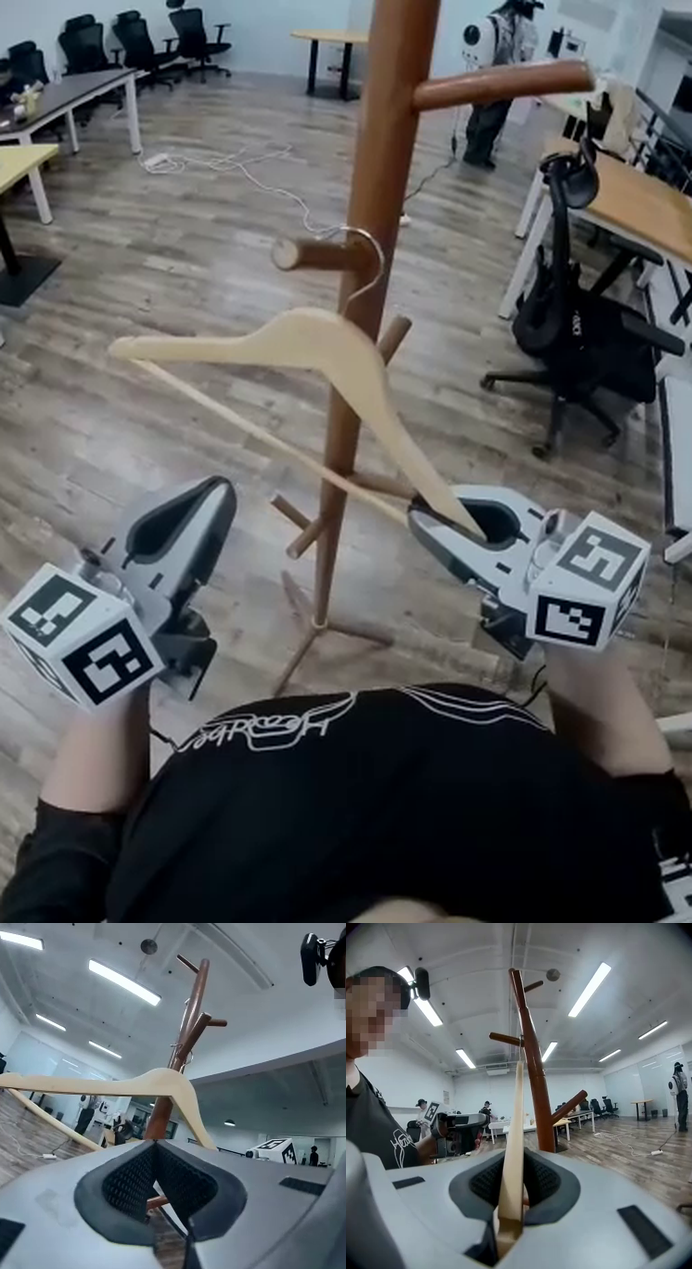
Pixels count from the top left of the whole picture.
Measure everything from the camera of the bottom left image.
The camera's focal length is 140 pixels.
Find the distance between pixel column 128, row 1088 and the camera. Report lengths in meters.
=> The distance from the camera to pixel column 128, row 1088 is 0.186 meters.
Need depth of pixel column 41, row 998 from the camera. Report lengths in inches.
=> Seen from the camera, pixel column 41, row 998 lies at a depth of 115.9 inches.
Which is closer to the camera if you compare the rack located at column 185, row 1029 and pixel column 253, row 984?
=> For the rack located at column 185, row 1029 versus pixel column 253, row 984, closer to the camera is the rack located at column 185, row 1029.
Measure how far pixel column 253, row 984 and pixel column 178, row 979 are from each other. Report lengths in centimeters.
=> Measured in 3D, the distance from pixel column 253, row 984 to pixel column 178, row 979 is 129.5 centimeters.
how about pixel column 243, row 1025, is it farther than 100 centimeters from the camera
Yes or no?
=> Yes.
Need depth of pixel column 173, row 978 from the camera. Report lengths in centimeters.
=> From the lens, pixel column 173, row 978 is about 201.4 centimeters away.
